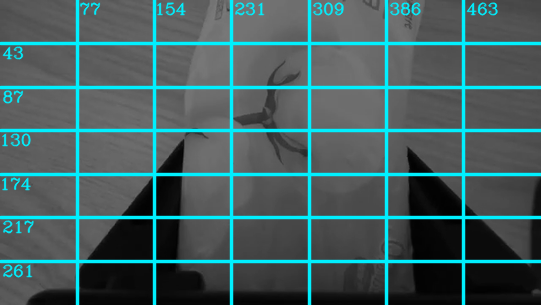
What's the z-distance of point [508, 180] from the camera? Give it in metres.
0.164m
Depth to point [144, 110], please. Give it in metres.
0.189m
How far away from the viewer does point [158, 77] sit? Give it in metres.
0.197m
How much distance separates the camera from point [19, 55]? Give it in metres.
0.208m
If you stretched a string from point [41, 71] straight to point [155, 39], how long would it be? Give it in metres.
0.086m
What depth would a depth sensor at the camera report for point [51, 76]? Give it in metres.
0.201m
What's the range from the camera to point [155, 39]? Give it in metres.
0.207m
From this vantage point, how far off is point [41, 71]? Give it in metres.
0.203m
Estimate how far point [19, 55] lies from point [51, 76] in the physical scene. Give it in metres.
0.035m
